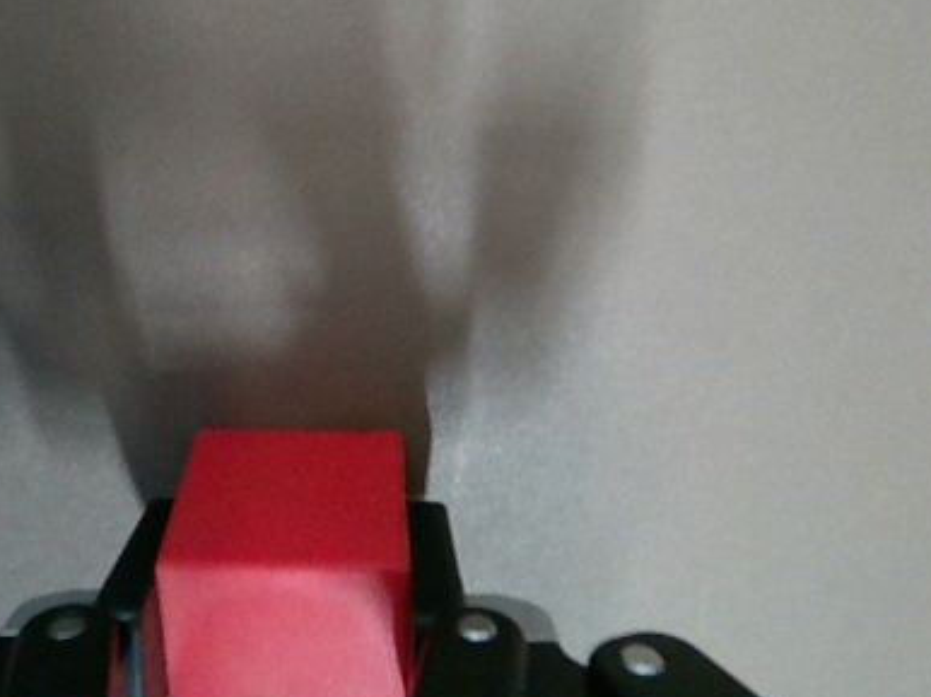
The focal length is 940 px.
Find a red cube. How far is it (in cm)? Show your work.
Pixel: (288, 589)
Edges: (155, 592), (408, 592)
Apparent size = 408 - 155 = 253 px
Actual size ≈ 3.4 cm
Distance = focal length × actual size / apparent size = 940 × 3.4 / 253 = 12.6 cm
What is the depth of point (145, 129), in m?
0.141
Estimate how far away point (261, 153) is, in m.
0.143
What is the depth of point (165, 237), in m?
0.147
